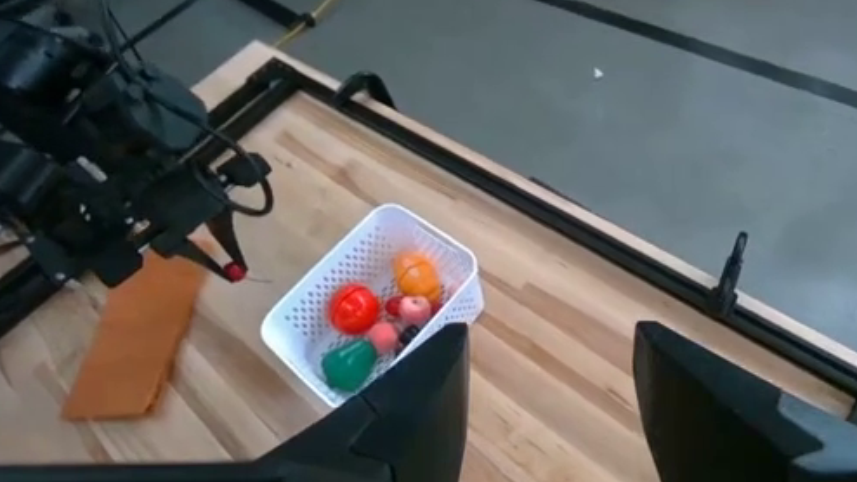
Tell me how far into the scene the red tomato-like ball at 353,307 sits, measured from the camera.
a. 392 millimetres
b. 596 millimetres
b
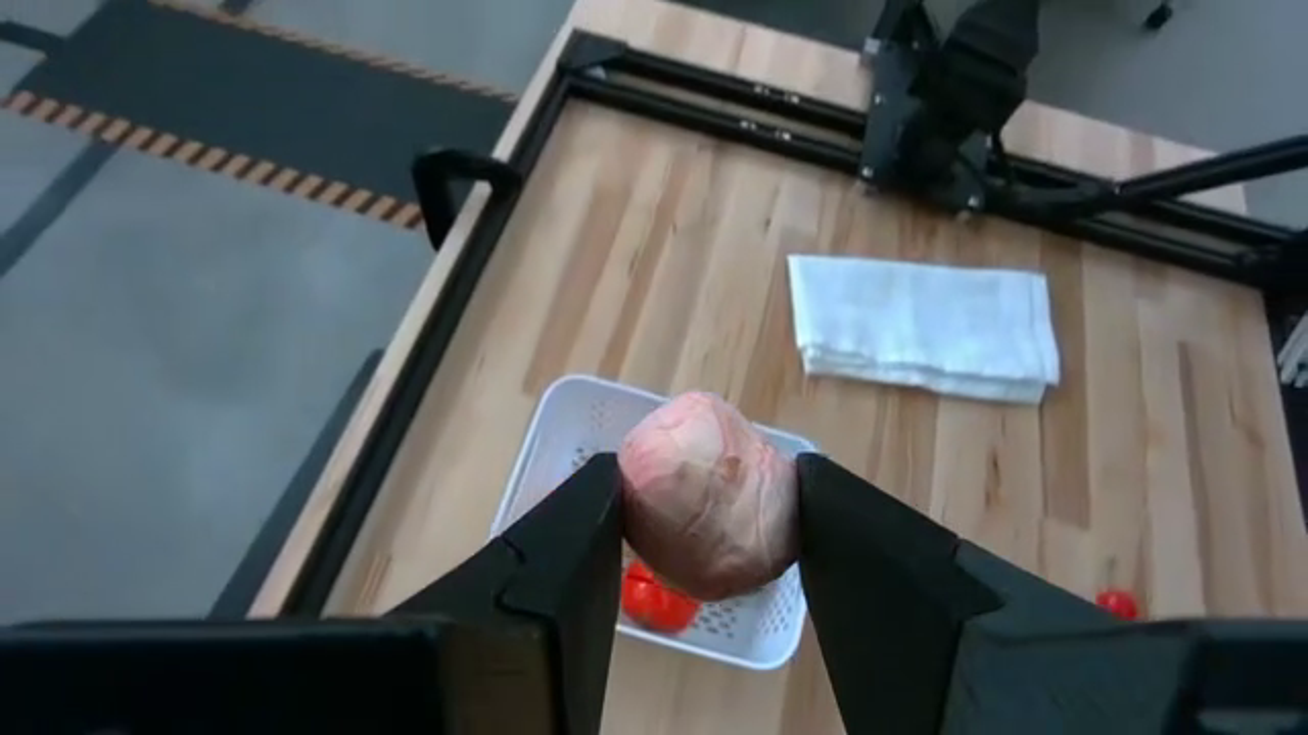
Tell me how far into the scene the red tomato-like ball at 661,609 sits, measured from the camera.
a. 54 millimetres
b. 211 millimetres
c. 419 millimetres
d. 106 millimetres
c
